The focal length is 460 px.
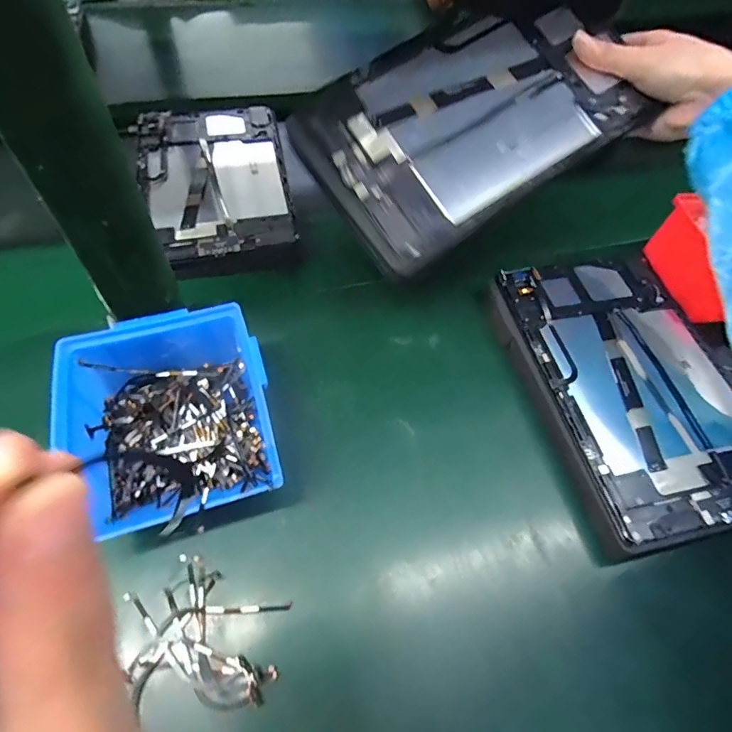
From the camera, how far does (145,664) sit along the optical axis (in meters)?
0.262

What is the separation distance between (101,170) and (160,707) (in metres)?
0.302

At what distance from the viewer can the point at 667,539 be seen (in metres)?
0.295

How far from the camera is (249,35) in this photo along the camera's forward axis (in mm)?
793

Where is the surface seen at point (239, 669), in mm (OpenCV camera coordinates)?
(-74, 176, 265)

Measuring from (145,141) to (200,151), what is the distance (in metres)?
0.063

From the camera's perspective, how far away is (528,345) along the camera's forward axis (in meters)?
0.377

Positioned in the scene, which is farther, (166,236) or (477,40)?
(166,236)

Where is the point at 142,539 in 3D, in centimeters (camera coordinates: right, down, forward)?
(-14.6, 11.3, 29.8)

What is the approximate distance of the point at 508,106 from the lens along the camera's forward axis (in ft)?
1.111

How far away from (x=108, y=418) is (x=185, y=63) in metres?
0.739

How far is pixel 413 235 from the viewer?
0.316 meters

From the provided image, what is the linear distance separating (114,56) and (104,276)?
2.186 ft

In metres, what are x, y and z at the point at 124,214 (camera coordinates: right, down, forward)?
(-0.150, -0.094, 0.283)

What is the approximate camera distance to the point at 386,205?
0.321 metres

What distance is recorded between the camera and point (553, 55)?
34.3cm

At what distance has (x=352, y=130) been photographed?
33.6cm

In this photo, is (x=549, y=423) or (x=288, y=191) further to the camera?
(x=288, y=191)

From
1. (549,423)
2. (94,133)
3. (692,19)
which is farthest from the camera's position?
(692,19)

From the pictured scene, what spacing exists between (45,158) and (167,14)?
70.6 centimetres

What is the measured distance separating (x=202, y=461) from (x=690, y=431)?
35.6cm

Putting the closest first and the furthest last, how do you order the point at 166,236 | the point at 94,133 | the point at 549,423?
the point at 94,133
the point at 549,423
the point at 166,236

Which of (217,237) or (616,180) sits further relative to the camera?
(616,180)
